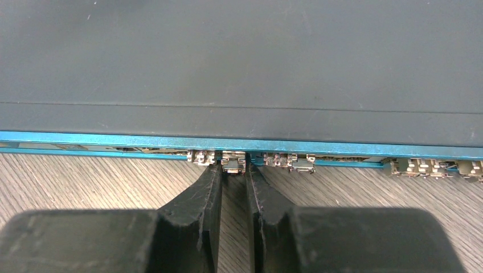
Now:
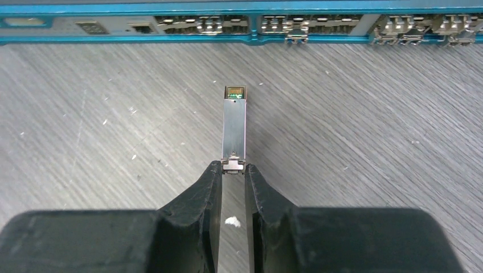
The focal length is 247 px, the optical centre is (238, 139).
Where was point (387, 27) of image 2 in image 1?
[408, 169]
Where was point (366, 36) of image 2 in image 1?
[380, 163]
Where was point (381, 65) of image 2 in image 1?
[399, 194]
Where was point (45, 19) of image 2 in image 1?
[9, 143]
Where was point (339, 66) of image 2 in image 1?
[350, 195]
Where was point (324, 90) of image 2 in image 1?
hidden
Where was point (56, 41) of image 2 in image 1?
[26, 152]
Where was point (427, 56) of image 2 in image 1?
[449, 186]
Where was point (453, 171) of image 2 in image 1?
out of view
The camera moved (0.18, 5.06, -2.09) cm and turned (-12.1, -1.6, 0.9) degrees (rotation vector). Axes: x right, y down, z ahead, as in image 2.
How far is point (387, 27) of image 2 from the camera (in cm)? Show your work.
In image 1: (408, 169)
Lens distortion: small
Corrected for the turn = (408, 169) rotated by (12.1, 1.6, -0.9) degrees = (418, 114)
Parallax in y = 114 − 27 = 87 px
Pixels from centre = 114 − 139 = -25 px
Depth = (focal length × move down − pixels from centre × move ahead) / parallax = (247 × 5.06 − (-25) × (-2.09)) / 87 = (1249.82 − 52.25) / 87 = 1197.57 / 87 = 13.8 cm
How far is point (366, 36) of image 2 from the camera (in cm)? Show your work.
In image 1: (380, 163)
Lens distortion: small
Corrected for the turn = (380, 163) rotated by (12.1, 1.6, -0.9) degrees = (390, 108)
Parallax in y = 108 − 36 = 72 px
Pixels from centre = 108 − 139 = -31 px
Depth = (focal length × move down − pixels from centre × move ahead) / parallax = (247 × 5.06 − (-31) × (-2.09)) / 72 = (1249.82 − 64.79) / 72 = 1185.03 / 72 = 16.5 cm
